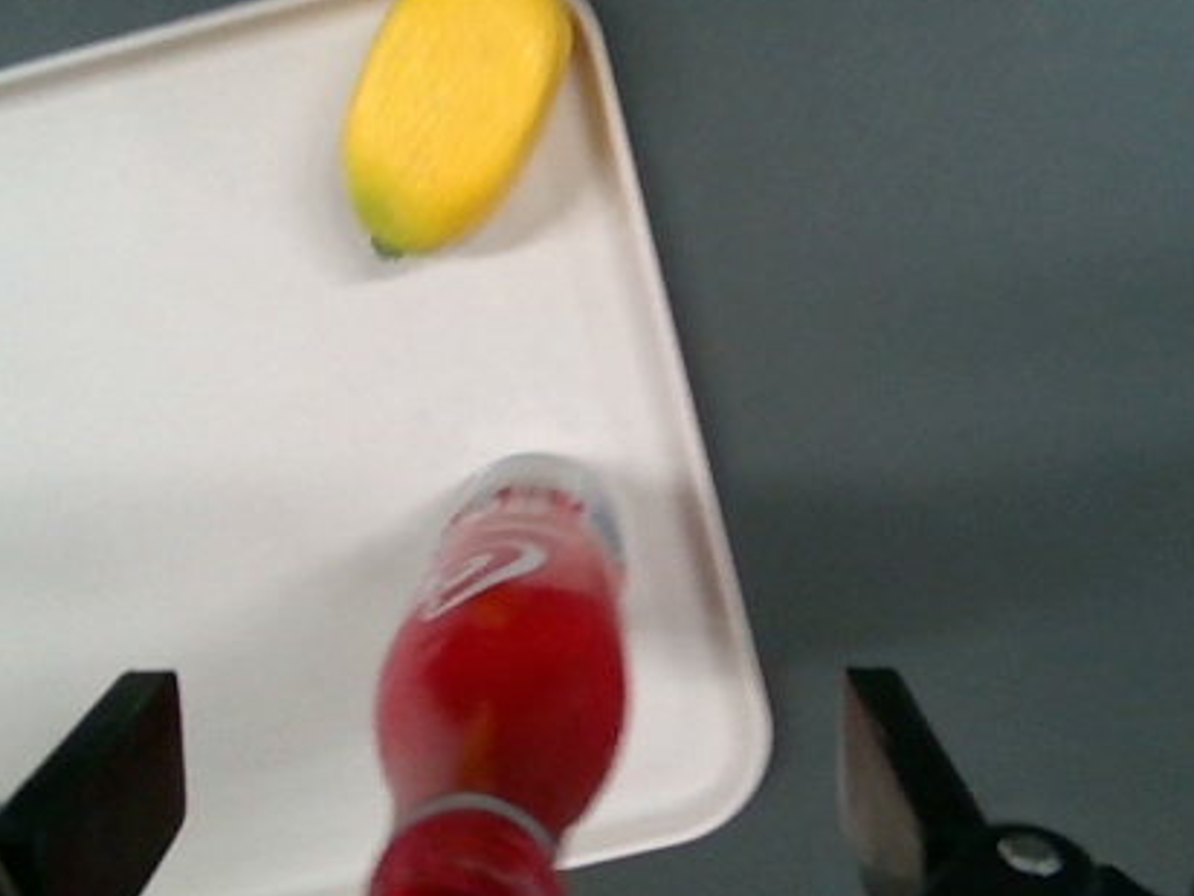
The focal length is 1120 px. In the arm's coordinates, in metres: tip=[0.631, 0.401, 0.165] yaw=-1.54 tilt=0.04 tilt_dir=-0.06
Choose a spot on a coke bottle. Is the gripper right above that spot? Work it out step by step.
Coke bottle: pixel (497, 726)
Where the gripper would land: (516, 578)
Offset right in the image ~ -0.001 m
Offset up in the image ~ -0.012 m
Image right, in the arm's axes = (cos(yaw), sin(yaw)) = (cos(-1.54), sin(-1.54)) = (0.031, -1.000)
Image up, in the arm's axes = (-sin(yaw), cos(yaw)) = (1.000, 0.031)
Move = offset right * image right + offset up * image up = -0.001 * (0.031, -1.000) + (-0.012) * (1.000, 0.031) = (-0.012, 0.001) m
Goal = tip + move = (0.631, 0.401) + (-0.012, 0.001) = (0.619, 0.402) m
Length of the move = sqrt((-0.012)**2 + 0.001**2) = 0.012 m
Lined up (within 0.02 m)? 0.012 < 0.02, so yes
